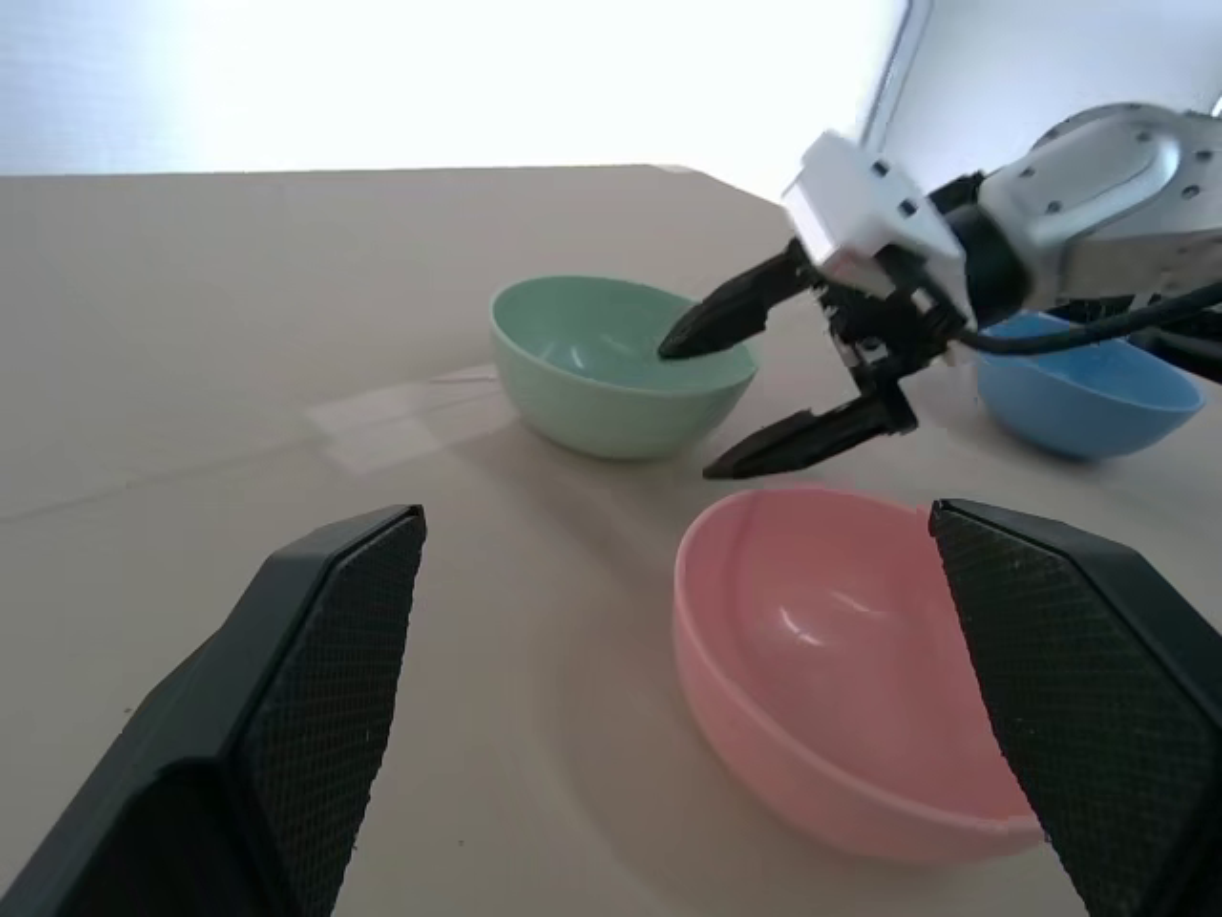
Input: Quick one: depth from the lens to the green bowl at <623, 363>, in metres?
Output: It's about 0.404 metres away.
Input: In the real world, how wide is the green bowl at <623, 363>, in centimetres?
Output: Best guess: 12.2 centimetres.
